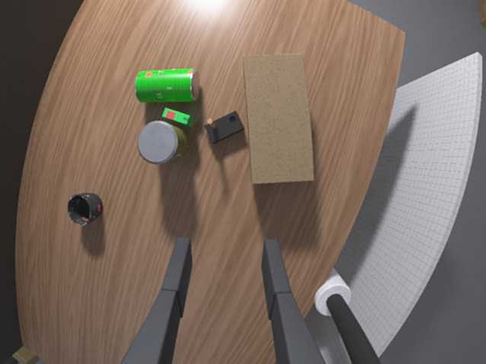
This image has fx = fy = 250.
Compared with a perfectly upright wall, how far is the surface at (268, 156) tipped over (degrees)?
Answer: 90 deg
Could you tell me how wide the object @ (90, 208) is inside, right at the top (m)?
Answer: 0.065 metres
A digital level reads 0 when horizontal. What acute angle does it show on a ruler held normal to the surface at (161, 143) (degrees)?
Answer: 90 deg
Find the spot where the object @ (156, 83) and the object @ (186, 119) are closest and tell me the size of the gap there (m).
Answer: 0.020 metres
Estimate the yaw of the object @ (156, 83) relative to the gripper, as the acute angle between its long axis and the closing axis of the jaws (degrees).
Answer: 2 deg
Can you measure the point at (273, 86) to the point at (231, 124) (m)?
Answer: 0.117 metres
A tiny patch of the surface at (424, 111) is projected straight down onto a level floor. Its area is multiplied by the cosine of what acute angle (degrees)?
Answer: 90 deg
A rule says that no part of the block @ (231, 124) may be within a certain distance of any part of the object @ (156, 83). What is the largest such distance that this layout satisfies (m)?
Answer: 0.053 metres
